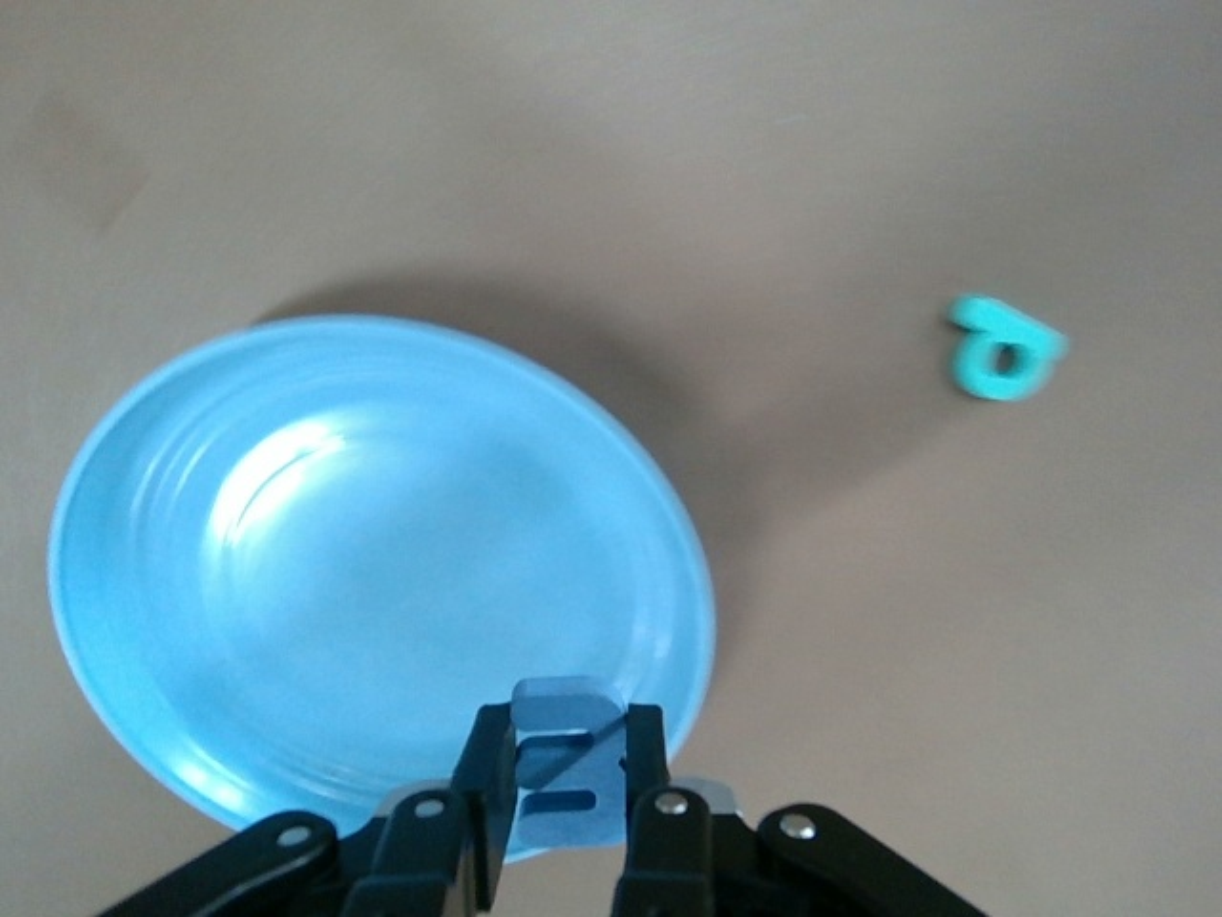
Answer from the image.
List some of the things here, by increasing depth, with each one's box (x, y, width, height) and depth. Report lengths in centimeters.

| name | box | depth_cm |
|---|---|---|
| teal toy letter | [951, 296, 116, 105] | 21.6 |
| blue plate | [50, 317, 664, 516] | 23.7 |

